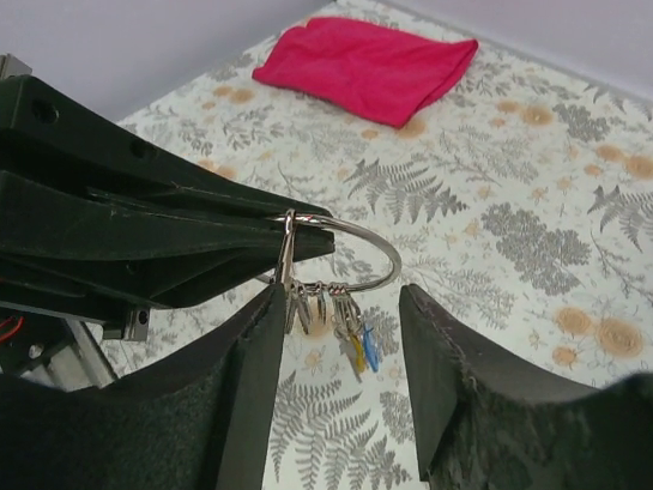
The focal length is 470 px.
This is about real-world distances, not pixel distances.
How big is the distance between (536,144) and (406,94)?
193 millimetres

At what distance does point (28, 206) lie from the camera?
0.456 ft

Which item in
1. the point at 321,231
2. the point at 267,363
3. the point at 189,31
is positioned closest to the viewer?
the point at 267,363

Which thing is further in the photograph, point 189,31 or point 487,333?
point 189,31

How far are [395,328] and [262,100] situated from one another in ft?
1.446

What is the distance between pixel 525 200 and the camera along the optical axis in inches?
20.98

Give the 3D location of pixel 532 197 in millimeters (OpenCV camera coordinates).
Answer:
(240, -56, 535)

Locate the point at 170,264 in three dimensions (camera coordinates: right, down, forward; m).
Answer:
(-0.064, 0.008, 0.196)

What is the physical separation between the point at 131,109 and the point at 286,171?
0.381 m

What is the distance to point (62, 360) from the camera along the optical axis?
0.502m

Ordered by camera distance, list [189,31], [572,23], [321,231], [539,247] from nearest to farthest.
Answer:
[321,231] → [539,247] → [572,23] → [189,31]

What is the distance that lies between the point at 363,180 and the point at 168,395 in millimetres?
544

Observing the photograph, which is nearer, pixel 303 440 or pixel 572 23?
pixel 303 440

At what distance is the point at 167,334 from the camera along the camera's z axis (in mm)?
500

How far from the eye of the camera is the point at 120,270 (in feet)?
0.597

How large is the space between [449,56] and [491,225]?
31.7 cm

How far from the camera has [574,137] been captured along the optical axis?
0.583 metres

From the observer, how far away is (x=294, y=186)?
60.5 centimetres

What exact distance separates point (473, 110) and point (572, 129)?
0.130 m

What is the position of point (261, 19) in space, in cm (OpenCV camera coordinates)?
(-12.4, -43.3, 89.3)

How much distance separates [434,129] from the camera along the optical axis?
2.067 ft

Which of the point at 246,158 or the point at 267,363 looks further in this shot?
the point at 246,158

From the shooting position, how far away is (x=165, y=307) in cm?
21.0
